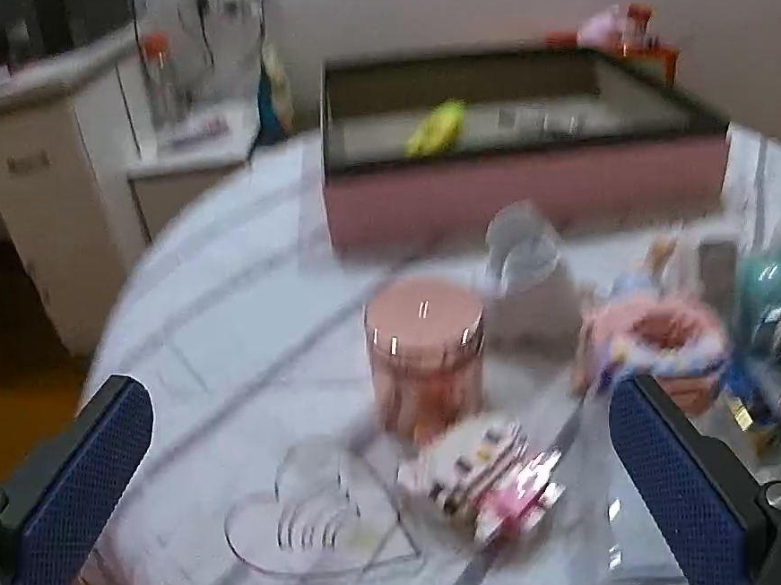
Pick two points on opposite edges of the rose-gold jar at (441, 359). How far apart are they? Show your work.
Actual span ≈ 4.1 cm
Edge pixels: (370, 362), (482, 358)
Apparent span = √((482 - 370)² + (362 - 358)²) = 112 px
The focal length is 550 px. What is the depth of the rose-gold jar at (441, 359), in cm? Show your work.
Distance from the camera = focal length · actual span / apparent span = 550 · 4.1 / 112 = 20.1 cm
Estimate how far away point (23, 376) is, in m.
1.227
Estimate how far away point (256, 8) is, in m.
1.374
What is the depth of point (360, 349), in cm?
25.4
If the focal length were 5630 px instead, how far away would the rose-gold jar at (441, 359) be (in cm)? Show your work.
Distance from the camera = focal length · actual span / apparent span = 5630 · 4.1 / 112 = 206.1 cm
